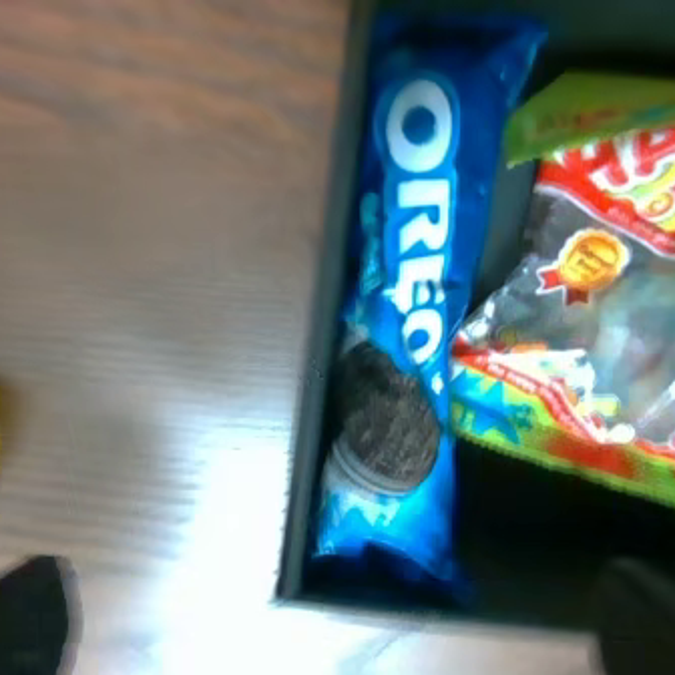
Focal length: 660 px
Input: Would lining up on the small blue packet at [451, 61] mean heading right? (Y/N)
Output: Y
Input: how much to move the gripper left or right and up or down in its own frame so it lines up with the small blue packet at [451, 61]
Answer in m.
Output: Right 0.037 meters, then up 0.068 meters
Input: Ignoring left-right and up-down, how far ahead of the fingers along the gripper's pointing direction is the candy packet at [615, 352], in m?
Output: 0.125 meters
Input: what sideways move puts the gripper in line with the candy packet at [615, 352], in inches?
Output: Right 3.8 inches
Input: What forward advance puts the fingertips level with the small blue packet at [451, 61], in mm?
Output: 144 millimeters
